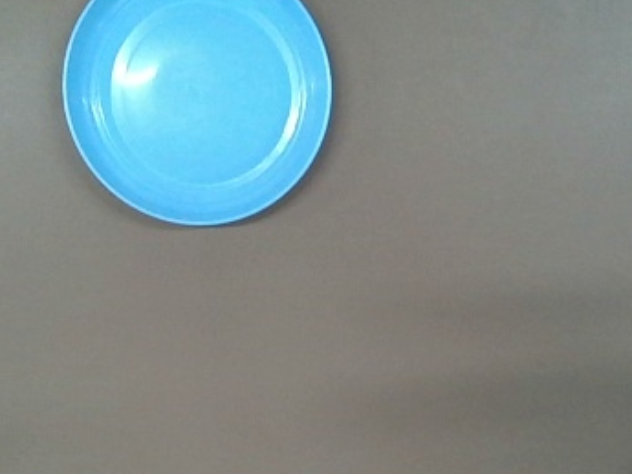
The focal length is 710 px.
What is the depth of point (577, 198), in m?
0.571
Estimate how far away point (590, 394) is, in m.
0.604
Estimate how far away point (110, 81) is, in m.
0.536
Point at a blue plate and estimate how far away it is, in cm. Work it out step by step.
Location: (196, 85)
Opposite edges: (63, 87), (330, 87)
Apparent size = 330 - 63 = 267 px
True size ≈ 20.0 cm
Distance = focal length × true size / apparent size = 710 × 20.0 / 267 = 53.2 cm
